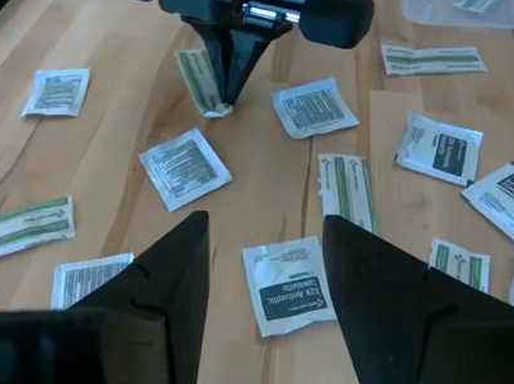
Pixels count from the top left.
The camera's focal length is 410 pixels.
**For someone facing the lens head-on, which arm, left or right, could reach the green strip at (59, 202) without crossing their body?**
right

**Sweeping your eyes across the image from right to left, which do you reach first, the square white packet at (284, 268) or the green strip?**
the square white packet

